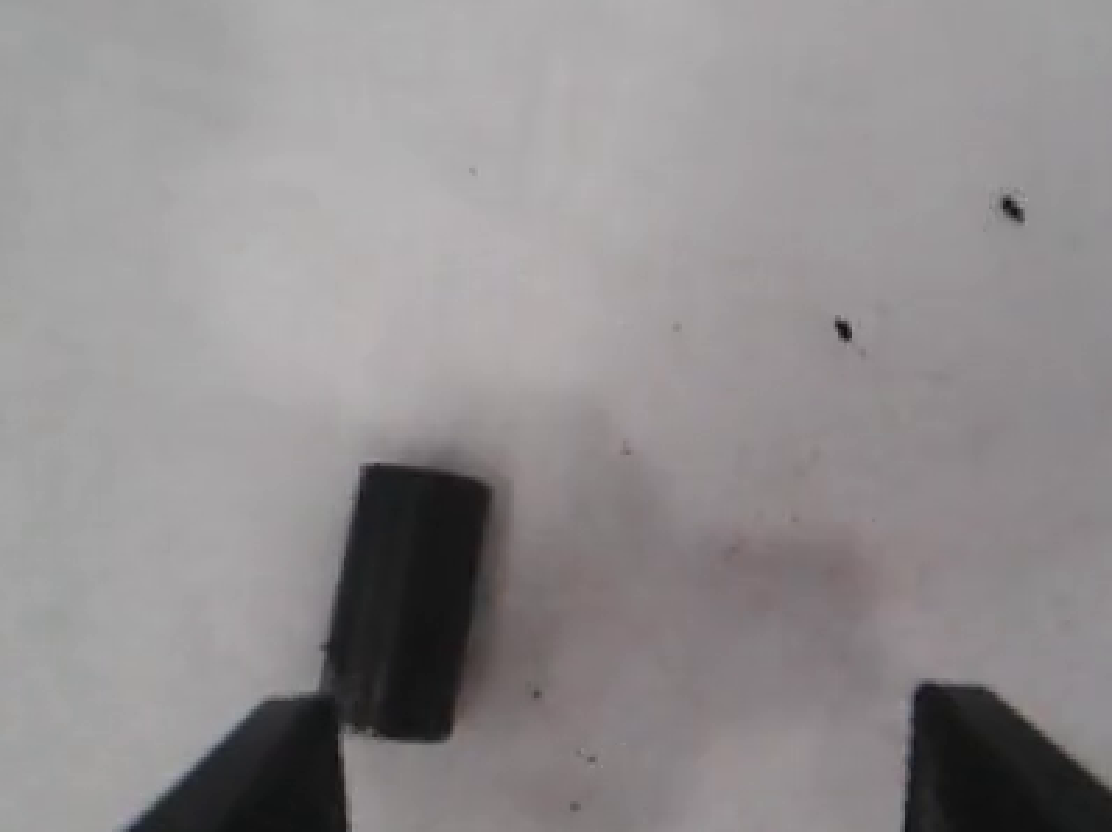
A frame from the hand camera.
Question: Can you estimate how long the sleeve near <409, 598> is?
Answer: 33 millimetres

